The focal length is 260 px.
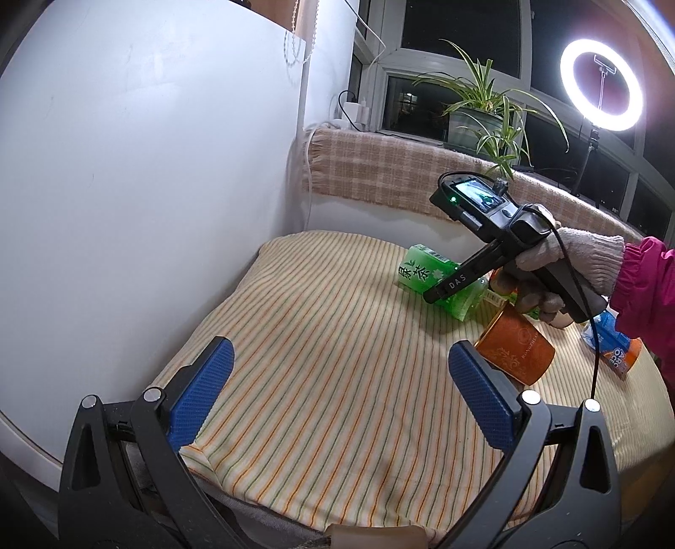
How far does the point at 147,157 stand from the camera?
186 millimetres

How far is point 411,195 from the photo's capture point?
1.526ft

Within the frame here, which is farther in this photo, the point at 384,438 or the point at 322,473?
the point at 384,438

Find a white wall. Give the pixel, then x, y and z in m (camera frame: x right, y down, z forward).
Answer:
[147,168], at (-0.188, -0.097, 0.192)

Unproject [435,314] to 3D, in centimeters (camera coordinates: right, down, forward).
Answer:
(12.4, 6.1, 31.4)

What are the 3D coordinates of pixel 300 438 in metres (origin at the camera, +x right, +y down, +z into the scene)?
(-0.029, 0.129, 0.164)

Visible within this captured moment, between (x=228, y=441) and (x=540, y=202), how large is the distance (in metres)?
0.587

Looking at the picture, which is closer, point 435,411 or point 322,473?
point 322,473

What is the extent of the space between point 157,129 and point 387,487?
0.368 m

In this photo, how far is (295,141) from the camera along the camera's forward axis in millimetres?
474

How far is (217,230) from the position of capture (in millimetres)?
334

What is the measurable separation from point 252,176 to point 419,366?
1.164ft

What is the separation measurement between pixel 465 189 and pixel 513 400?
0.200m

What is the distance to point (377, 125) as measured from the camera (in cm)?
105.2

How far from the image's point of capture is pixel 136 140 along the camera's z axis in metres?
0.166

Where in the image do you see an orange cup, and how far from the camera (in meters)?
[517, 346], 0.205 meters

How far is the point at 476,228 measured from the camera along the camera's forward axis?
0.206 meters

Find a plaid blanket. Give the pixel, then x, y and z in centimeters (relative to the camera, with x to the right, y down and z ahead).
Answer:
(379, 168), at (7.7, -18.5, 45.9)

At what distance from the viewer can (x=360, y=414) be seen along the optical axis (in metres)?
0.190

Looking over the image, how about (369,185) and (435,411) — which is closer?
(435,411)

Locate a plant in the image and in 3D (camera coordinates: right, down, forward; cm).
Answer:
(484, 113), at (32.1, -33.7, 43.0)
